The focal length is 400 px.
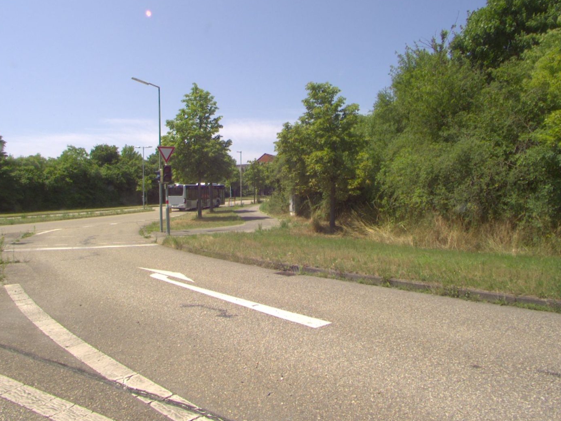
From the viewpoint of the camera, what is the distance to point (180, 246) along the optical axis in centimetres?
1315

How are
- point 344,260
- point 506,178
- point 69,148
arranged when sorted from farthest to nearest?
point 69,148, point 506,178, point 344,260

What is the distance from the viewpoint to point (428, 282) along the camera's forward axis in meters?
7.24

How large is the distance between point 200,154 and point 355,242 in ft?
49.0

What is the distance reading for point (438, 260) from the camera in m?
9.41

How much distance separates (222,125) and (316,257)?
20203 mm

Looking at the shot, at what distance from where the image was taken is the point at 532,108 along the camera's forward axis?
12.9 metres

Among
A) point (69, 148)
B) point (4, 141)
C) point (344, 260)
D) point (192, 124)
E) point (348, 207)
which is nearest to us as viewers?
point (344, 260)

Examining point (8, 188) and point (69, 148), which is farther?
point (69, 148)

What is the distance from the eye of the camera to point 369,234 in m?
16.0

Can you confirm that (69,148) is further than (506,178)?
Yes

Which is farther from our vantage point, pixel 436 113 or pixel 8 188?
pixel 8 188

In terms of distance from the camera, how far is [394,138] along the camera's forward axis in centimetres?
2385

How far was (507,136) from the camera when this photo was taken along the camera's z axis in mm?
14801

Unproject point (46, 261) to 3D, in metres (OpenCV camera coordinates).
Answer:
(-6.12, 1.29, 9.88)

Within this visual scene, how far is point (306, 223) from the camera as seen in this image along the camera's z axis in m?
21.0

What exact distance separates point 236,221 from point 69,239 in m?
10.8

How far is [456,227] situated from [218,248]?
7.87m

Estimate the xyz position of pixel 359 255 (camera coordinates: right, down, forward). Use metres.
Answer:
(1.91, 1.07, 10.03)

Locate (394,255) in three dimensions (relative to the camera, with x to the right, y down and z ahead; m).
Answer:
(2.75, 1.06, 9.96)

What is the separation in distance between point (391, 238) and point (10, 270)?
39.5ft

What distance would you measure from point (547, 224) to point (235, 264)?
9017 mm

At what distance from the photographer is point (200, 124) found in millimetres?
28310
